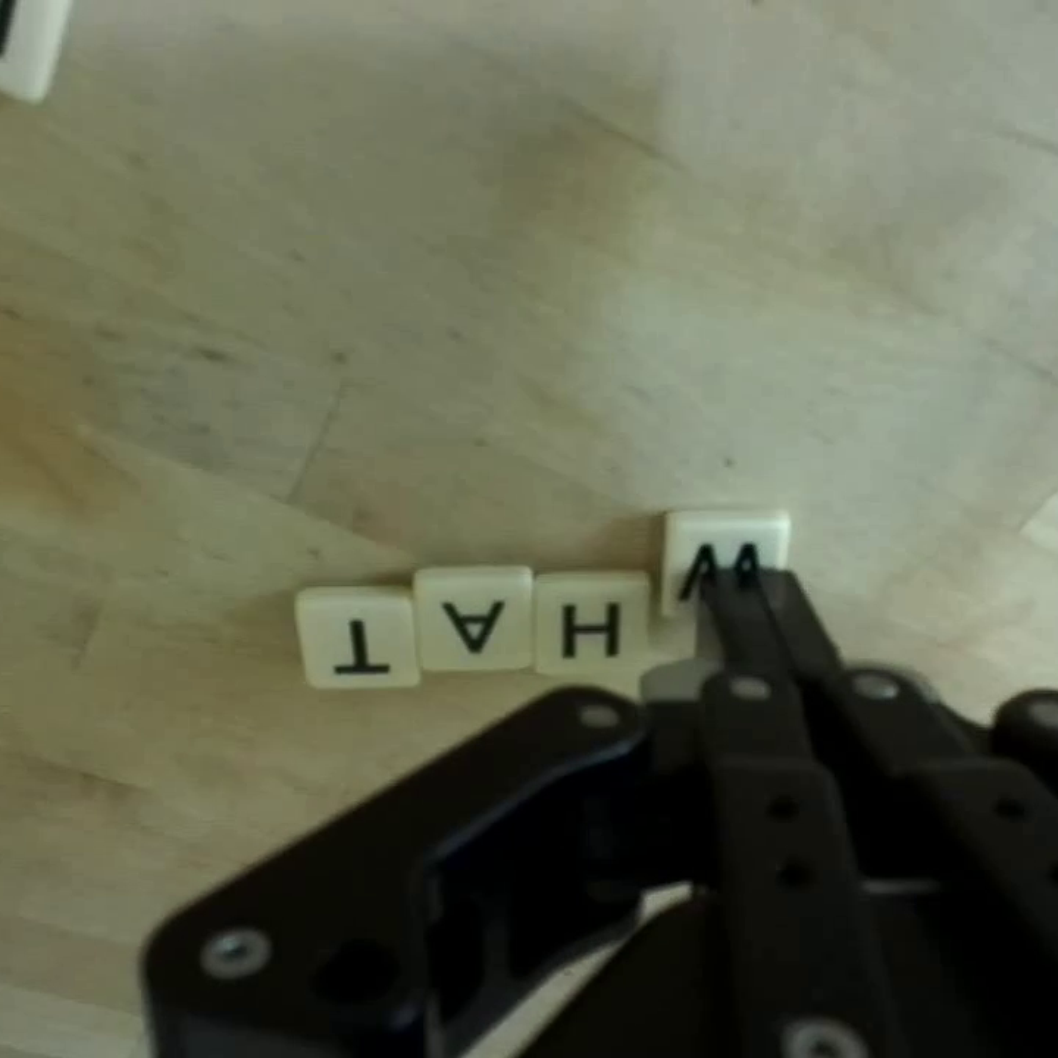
Set the gripper width for the block @ (354, 619): how wide is it? Use a full sentence.
Measured across, the block @ (354, 619) comes to 0.7 inches.
